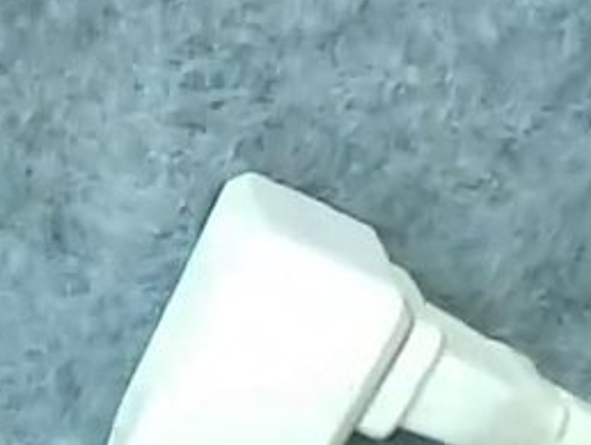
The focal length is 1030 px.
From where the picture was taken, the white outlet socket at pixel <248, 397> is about 4.2 inches away.
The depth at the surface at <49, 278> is 4.9 inches.
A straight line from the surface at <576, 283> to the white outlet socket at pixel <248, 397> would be 2.0 inches long.
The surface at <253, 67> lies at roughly 4.8 inches from the camera.
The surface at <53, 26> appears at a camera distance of 4.6 inches.
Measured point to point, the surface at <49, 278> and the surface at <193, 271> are 0.8 inches apart.
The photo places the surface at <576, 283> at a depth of 5.4 inches.
